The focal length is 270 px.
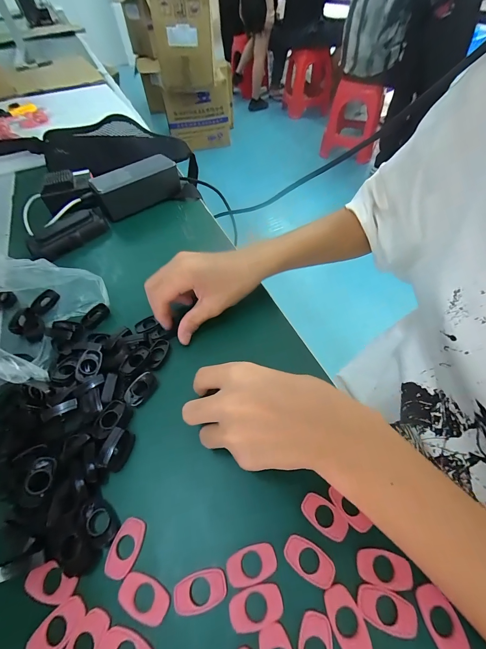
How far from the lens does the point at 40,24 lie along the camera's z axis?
1.277m

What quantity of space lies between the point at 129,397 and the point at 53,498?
0.278ft

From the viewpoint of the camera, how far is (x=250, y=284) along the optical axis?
28.2cm

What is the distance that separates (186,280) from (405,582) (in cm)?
26.8

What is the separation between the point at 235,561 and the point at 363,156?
278.2cm

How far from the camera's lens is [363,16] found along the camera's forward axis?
1518mm

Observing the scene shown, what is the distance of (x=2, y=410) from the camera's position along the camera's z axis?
0.801 ft

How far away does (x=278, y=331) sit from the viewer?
29.4cm

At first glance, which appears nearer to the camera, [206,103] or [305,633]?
[305,633]

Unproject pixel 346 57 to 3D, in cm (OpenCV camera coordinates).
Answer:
(65.6, -168.6, 173.7)

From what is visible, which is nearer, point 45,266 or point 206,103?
point 45,266

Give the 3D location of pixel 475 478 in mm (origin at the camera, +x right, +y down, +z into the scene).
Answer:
(170, 112, 201)

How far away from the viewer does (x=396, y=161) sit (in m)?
0.260

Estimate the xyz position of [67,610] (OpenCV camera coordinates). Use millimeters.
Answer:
(-107, 175, 169)

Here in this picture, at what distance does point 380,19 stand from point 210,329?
2257 millimetres

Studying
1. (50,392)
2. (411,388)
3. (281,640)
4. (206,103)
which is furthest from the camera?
(206,103)

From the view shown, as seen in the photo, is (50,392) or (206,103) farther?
(206,103)

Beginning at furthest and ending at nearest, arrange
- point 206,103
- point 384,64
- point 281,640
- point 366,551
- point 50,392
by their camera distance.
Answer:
point 206,103 → point 384,64 → point 50,392 → point 366,551 → point 281,640

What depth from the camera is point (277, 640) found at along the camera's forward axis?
159 mm

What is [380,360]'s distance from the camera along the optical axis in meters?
0.342

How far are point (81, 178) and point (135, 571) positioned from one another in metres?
0.511

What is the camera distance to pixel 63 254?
0.384 metres

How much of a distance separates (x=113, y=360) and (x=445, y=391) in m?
0.299
